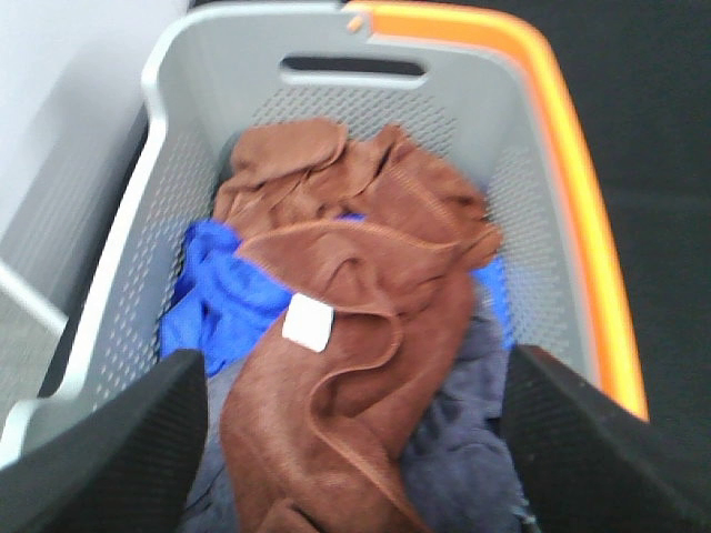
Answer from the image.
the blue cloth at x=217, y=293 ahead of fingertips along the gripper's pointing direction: 0.250m.
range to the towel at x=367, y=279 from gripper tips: 0.240m.
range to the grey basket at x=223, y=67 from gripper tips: 0.361m.
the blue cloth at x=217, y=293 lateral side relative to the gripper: Left.
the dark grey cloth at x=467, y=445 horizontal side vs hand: Right.
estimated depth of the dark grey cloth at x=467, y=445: 0.330m.
